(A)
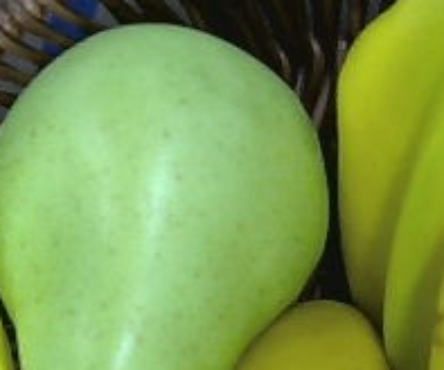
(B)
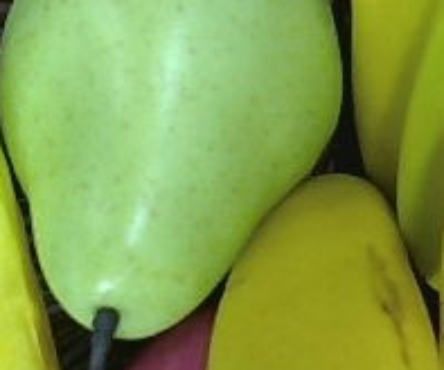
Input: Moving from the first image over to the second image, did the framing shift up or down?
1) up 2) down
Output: 2) down
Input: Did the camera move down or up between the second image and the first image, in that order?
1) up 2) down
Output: 1) up
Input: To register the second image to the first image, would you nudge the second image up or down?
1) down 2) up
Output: 1) down
